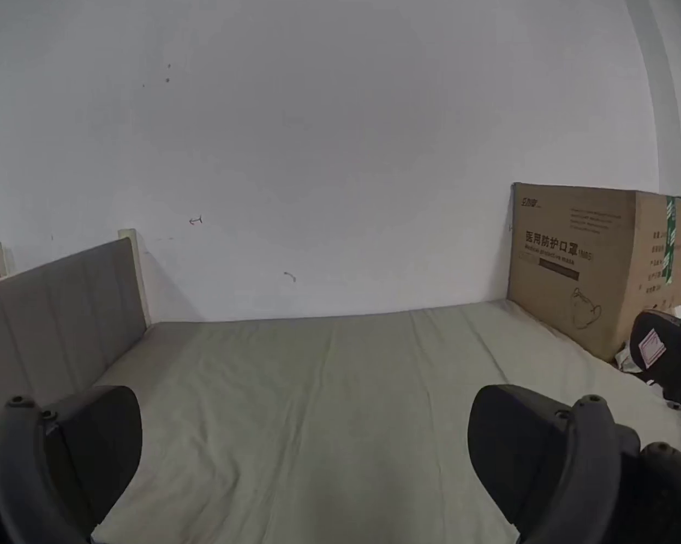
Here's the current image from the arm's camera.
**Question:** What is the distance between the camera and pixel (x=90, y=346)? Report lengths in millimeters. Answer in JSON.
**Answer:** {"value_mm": 660}

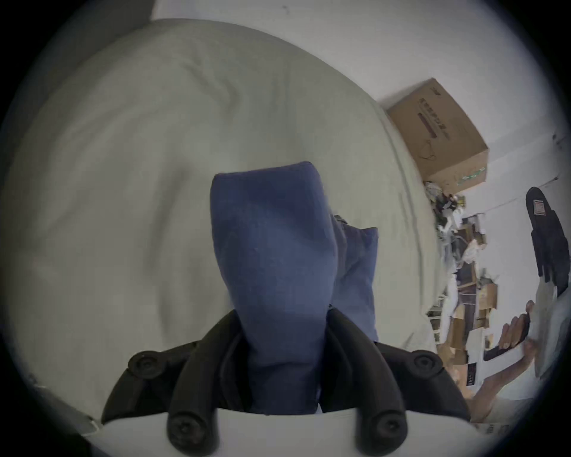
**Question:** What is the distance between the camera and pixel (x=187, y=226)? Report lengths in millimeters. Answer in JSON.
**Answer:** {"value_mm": 135}

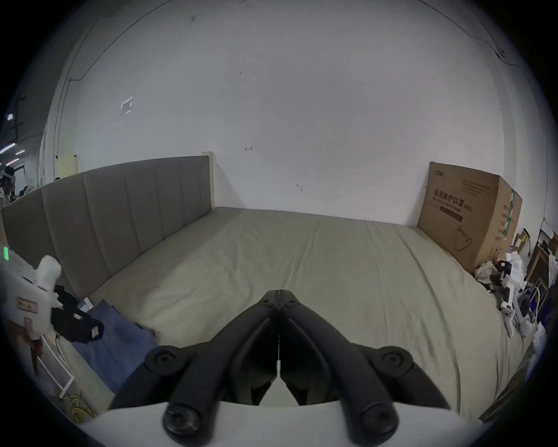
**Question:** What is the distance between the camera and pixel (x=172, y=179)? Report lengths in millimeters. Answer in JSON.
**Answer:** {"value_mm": 641}

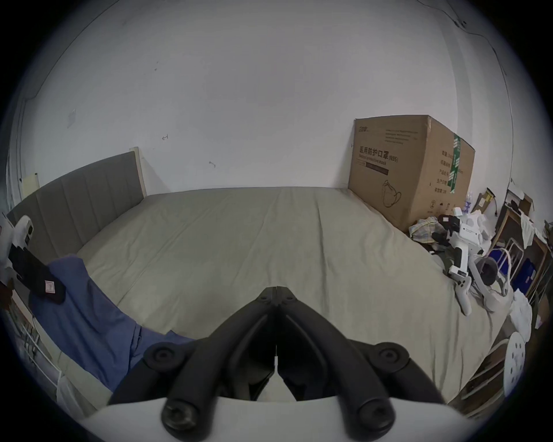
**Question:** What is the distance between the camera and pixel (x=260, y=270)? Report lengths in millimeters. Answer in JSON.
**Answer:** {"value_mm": 389}

